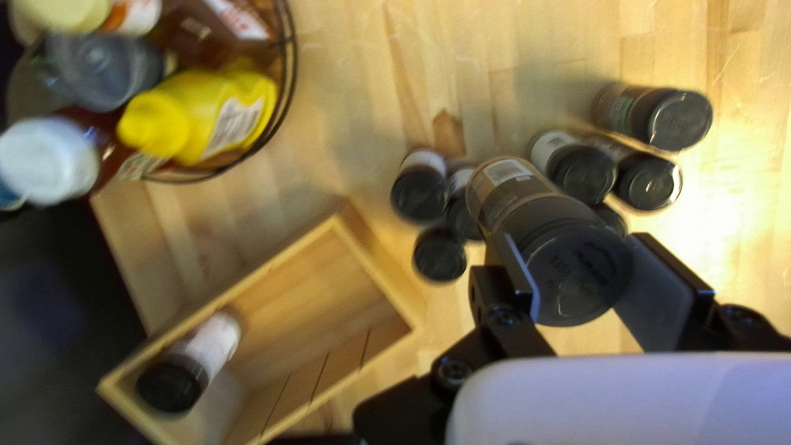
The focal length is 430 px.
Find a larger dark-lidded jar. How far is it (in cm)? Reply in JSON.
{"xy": [527, 197], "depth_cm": 17.9}
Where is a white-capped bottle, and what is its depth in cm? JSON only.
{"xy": [49, 157], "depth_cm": 26.9}
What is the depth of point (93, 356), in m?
0.620
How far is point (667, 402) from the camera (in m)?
0.071
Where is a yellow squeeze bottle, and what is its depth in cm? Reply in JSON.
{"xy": [197, 115], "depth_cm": 28.5}
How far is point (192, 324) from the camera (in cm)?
39.9
